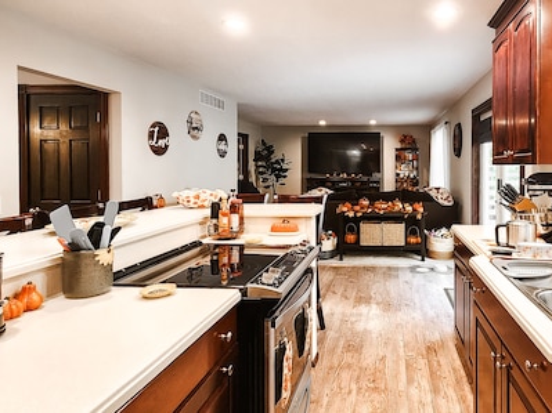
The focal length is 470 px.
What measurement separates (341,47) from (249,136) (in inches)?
252

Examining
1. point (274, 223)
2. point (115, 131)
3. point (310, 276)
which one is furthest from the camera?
point (115, 131)

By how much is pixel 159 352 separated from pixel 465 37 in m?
3.56

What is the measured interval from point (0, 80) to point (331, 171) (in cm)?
783

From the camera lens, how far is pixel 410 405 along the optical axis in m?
2.49

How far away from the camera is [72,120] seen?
485 cm

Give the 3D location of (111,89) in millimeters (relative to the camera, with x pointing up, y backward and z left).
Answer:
(1076, -4513, 1485)

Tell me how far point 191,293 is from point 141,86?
3.81m

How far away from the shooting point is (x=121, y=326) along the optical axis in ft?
4.23

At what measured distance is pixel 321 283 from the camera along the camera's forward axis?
5261 mm

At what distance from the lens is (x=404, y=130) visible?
10.5 m

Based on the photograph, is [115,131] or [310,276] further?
[115,131]

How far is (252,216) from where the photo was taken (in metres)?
3.09

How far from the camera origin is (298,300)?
2026mm

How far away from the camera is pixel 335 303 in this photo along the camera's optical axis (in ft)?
14.7

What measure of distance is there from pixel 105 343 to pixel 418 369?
7.61 ft

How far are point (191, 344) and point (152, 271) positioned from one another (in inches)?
31.9

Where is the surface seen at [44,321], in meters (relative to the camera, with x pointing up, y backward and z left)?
(-0.31, -1.37, 0.62)

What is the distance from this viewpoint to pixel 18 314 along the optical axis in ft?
4.60

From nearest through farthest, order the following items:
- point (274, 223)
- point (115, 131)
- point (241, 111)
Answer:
point (274, 223) → point (115, 131) → point (241, 111)

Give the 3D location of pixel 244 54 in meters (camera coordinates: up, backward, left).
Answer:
(1.41, -4.44, 0.28)

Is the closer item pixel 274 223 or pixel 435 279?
pixel 274 223

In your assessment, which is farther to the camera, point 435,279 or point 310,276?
point 435,279
